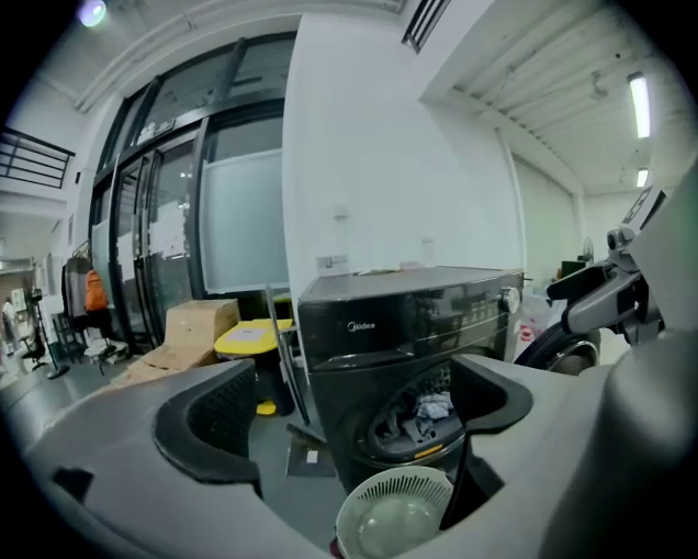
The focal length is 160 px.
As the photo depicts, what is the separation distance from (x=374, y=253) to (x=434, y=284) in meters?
0.794

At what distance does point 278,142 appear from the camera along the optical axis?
119.9cm

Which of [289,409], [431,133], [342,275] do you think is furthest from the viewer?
[431,133]

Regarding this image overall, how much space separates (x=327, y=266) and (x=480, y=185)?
155.8cm

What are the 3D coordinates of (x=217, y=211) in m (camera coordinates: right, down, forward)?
(-1.151, -0.596, 1.179)

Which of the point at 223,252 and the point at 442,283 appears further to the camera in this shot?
the point at 223,252

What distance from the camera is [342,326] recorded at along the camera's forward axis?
26.7 centimetres

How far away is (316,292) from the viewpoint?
0.335 m

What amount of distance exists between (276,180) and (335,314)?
1.418 m

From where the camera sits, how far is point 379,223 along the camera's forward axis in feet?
3.446

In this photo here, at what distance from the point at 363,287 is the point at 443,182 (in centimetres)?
127.2

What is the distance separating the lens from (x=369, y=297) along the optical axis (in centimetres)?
26.8

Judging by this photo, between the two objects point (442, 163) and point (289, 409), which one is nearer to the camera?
point (289, 409)

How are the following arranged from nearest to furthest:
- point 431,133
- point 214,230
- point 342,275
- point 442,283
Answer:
1. point 442,283
2. point 342,275
3. point 431,133
4. point 214,230

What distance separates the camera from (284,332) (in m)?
0.538

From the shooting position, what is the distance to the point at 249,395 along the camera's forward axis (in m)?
0.086

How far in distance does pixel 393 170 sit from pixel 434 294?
42.99 inches

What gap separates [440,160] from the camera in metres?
1.051

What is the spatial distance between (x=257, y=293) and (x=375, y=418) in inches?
59.61

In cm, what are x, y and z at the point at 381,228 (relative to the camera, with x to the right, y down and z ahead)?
(21.3, -33.4, 105.7)

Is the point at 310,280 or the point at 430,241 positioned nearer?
the point at 430,241

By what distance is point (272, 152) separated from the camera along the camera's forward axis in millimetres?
1172

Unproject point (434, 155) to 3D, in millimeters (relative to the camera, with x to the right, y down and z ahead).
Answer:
(666, -981, 1038)
